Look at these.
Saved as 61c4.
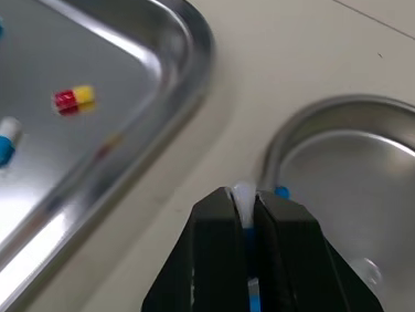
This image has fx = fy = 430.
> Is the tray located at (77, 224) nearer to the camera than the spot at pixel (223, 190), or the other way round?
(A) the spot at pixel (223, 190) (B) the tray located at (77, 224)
(A) the spot at pixel (223, 190)
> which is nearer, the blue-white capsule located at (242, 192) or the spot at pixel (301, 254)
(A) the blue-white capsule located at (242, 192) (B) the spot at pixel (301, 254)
(B) the spot at pixel (301, 254)
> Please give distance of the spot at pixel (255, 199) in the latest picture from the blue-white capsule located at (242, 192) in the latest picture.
3 millimeters.
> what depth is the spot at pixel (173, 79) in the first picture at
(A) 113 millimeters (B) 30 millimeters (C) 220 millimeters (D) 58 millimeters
(C) 220 millimeters
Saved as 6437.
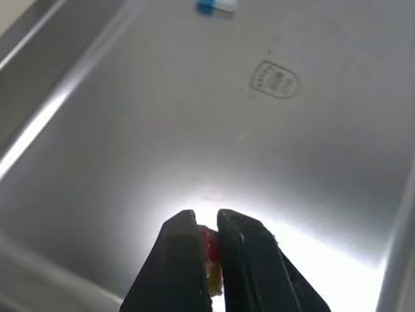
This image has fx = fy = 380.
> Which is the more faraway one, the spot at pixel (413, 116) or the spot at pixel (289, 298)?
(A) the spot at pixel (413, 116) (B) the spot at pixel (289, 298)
(A) the spot at pixel (413, 116)
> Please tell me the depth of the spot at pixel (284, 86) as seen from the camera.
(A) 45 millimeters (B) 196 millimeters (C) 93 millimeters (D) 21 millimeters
(B) 196 millimeters
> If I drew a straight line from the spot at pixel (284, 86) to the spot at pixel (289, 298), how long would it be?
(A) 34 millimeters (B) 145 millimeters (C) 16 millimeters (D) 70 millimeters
(B) 145 millimeters
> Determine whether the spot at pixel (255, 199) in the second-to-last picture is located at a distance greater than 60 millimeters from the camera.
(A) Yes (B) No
(A) Yes
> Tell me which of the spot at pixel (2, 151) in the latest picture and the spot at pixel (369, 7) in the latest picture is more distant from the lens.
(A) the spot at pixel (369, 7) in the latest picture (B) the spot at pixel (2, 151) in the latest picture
(A) the spot at pixel (369, 7) in the latest picture
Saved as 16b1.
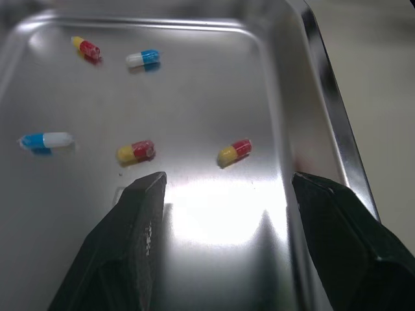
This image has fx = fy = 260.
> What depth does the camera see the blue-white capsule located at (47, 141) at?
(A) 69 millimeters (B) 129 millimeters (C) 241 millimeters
(B) 129 millimeters
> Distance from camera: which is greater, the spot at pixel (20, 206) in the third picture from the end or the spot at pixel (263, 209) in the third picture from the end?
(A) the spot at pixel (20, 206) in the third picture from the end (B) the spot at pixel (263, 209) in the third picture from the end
(A) the spot at pixel (20, 206) in the third picture from the end
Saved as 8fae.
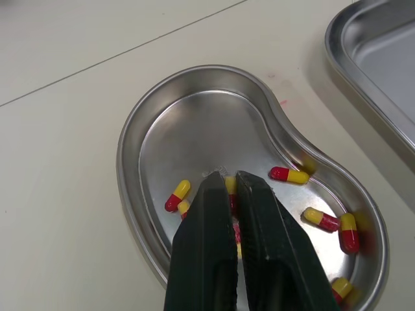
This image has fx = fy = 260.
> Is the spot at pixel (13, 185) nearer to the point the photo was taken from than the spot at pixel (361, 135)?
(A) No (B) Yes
(A) No
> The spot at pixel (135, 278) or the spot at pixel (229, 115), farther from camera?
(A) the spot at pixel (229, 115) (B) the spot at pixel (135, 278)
(A) the spot at pixel (229, 115)
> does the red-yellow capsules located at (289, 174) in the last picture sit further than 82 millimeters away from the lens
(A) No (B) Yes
(B) Yes
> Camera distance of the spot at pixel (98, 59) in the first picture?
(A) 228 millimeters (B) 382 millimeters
(A) 228 millimeters
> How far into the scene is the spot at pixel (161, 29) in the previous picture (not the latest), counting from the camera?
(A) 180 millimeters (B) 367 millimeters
(A) 180 millimeters
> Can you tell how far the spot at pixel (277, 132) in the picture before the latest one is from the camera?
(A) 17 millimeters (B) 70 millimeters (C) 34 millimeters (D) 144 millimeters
(D) 144 millimeters
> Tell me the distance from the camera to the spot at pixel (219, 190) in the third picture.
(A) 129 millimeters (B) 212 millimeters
(A) 129 millimeters
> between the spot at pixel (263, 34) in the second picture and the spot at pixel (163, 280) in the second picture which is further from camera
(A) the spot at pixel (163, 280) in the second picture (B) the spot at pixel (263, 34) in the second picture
(B) the spot at pixel (263, 34) in the second picture
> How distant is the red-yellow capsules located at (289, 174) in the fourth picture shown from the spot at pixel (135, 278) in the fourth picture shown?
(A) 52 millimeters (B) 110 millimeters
(B) 110 millimeters
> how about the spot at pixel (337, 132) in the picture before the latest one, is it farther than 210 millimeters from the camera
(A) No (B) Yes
(A) No
